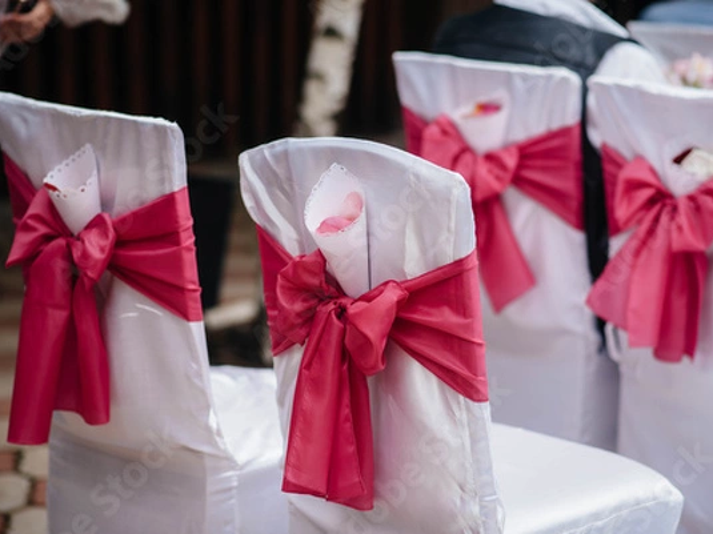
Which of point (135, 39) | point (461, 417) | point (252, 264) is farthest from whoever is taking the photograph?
point (135, 39)

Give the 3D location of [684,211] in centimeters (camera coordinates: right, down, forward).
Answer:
(58, -10, 203)

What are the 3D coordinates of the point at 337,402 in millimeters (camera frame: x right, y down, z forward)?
(-25, 179, 1513)

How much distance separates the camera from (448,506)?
1.49 m

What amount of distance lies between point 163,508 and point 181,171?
592 millimetres

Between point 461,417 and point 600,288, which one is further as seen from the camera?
point 600,288

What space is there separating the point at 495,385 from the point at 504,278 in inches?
11.0

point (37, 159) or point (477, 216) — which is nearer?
point (37, 159)

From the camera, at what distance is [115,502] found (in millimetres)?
2008

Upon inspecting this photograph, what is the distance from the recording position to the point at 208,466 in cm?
189

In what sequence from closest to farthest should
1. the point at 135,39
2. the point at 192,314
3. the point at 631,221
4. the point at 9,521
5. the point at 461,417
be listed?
the point at 461,417, the point at 192,314, the point at 631,221, the point at 9,521, the point at 135,39

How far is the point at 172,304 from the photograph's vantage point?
1.80 meters

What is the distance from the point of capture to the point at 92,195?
182cm

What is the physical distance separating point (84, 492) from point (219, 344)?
6.20 feet

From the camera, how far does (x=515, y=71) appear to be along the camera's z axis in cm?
232

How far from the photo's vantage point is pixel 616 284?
2.19 m

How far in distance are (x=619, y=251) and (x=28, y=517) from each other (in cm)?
146

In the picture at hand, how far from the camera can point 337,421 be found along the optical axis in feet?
4.98

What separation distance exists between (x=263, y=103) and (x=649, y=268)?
475 cm

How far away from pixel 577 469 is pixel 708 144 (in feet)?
2.10

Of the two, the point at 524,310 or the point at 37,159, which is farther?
the point at 524,310

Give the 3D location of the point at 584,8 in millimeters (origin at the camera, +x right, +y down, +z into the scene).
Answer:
(536, -608, 2700)

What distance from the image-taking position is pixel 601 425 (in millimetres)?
2501
